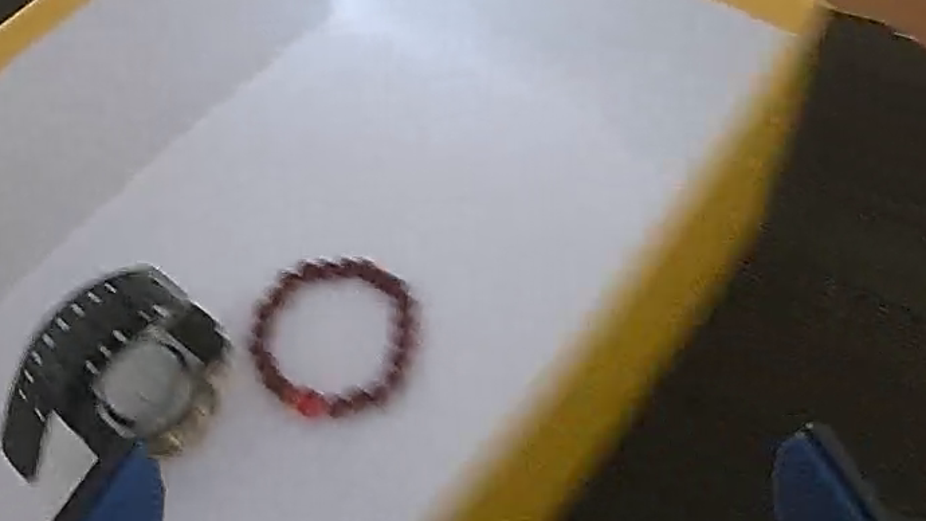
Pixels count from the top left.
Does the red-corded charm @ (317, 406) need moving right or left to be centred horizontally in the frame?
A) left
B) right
B
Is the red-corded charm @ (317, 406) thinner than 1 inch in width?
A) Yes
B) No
B
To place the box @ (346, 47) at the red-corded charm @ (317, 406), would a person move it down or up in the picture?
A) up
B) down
B
